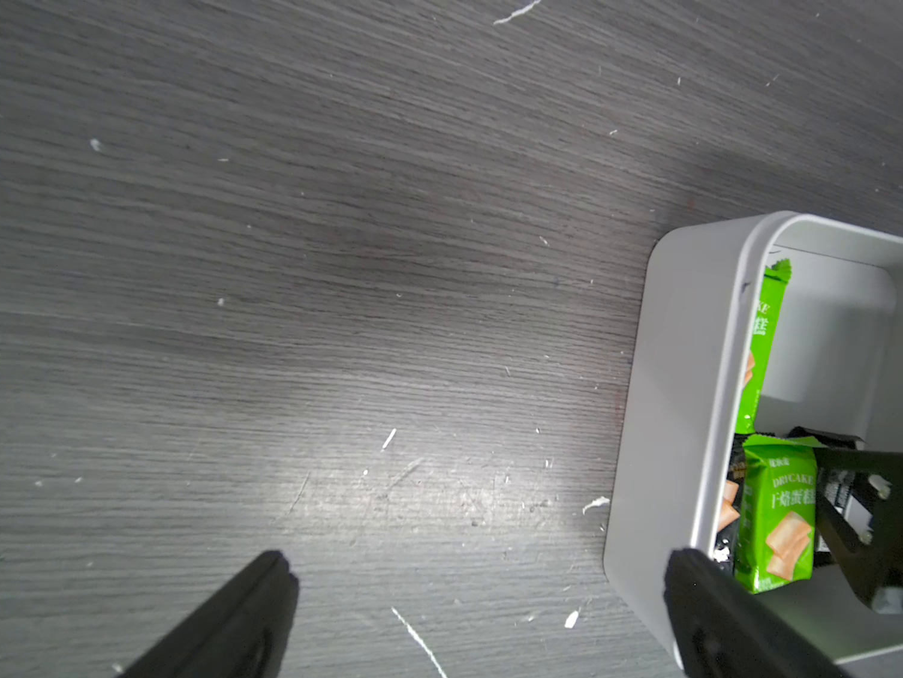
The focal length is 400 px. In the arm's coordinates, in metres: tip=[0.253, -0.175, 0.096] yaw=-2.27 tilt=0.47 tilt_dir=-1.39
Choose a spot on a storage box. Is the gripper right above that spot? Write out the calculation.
Storage box: pixel (883, 368)
Where the gripper would land: (406, 453)
Error right in the picture ≈ 0.293 m
Error up in the picture ≈ 0.021 m
Picture right, in the arm's axes = (cos(yaw), sin(yaw)) = (cos(-2.27), sin(-2.27)) = (-0.644, -0.765)
Picture up, in the arm's axes = (-sin(yaw), cos(yaw)) = (0.765, -0.644)
Move = error right * picture right + error up * picture up = 0.293 * (-0.644, -0.765) + 0.021 * (0.765, -0.644) = (-0.173, -0.238) m
Goal = tip + move = (0.253, -0.175) + (-0.173, -0.238) = (0.080, -0.413) m
Length of the move = sqrt((-0.173)^2 + (-0.238)^2) = 0.294 m
Lined up (within 0.02 m)? 0.294 >= 0.02, so no
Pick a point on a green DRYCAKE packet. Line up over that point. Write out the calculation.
Green DRYCAKE packet: pixel (779, 273)
Where the gripper would land: (406, 453)
Error right in the picture ≈ 0.164 m
Error up in the picture ≈ 0.072 m
Picture right, in the arm's axes = (cos(yaw), sin(yaw)) = (cos(-2.27), sin(-2.27)) = (-0.644, -0.765)
Picture up, in the arm's axes = (-sin(yaw), cos(yaw)) = (0.765, -0.644)
Move = error right * picture right + error up * picture up = 0.164 * (-0.644, -0.765) + 0.072 * (0.765, -0.644) = (-0.051, -0.172) m
Goal = tip + move = (0.253, -0.175) + (-0.051, -0.172) = (0.202, -0.347) m
Length of the move = sqrt((-0.051)^2 + (-0.172)^2) = 0.179 m
Lined up before the move (within 0.02 m)? 0.179 >= 0.02, so no
